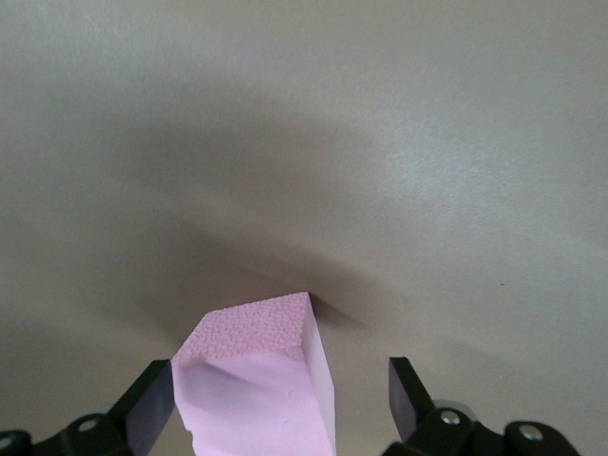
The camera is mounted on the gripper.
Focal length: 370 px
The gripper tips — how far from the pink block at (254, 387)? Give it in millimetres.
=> 18 millimetres
